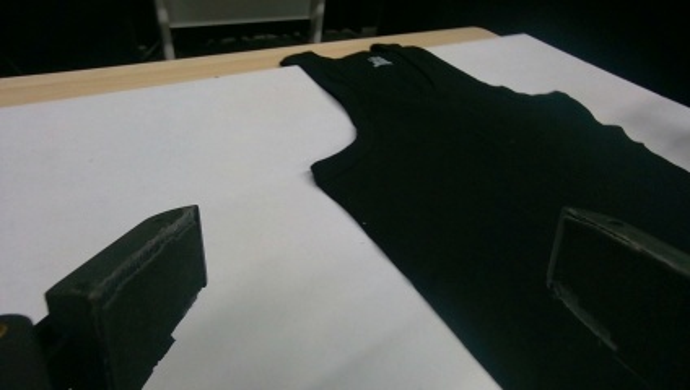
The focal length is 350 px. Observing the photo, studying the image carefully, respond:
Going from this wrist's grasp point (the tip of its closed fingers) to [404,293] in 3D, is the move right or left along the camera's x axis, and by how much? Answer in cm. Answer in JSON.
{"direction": "right", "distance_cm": 2.7}

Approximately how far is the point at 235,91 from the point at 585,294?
1.129 ft

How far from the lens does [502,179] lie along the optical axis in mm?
313

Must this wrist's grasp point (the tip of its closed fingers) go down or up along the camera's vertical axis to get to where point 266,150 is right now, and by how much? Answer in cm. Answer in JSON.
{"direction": "up", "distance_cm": 4.5}

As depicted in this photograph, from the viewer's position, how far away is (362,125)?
33.9 cm

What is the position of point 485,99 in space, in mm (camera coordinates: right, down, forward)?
(169, -115, 424)

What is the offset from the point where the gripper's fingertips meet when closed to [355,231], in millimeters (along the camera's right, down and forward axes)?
(-2, 18, 133)

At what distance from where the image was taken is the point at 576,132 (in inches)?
15.82

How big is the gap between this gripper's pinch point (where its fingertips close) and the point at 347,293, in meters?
0.110

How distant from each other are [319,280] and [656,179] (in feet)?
1.184

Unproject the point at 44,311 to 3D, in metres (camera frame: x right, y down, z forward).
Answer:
(-0.152, 0.059, 0.177)

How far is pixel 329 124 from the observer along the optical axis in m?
0.339

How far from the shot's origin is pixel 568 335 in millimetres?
211

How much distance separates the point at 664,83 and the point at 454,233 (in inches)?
22.72

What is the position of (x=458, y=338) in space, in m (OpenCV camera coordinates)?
(0.064, 0.082, 0.201)

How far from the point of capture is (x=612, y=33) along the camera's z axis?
61.3 cm

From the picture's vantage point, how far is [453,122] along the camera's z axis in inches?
14.66

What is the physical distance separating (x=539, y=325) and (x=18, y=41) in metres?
1.669

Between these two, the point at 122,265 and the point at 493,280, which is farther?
the point at 493,280

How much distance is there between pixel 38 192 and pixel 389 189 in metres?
0.241

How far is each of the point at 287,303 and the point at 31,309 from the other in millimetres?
127

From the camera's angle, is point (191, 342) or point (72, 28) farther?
point (72, 28)

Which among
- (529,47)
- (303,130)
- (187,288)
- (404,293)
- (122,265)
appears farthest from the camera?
(529,47)

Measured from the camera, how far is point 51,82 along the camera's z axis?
1.160 ft

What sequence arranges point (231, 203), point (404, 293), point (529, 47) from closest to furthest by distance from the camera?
point (404, 293)
point (231, 203)
point (529, 47)

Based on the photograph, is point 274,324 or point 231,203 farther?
point 231,203

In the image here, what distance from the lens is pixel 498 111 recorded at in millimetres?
408
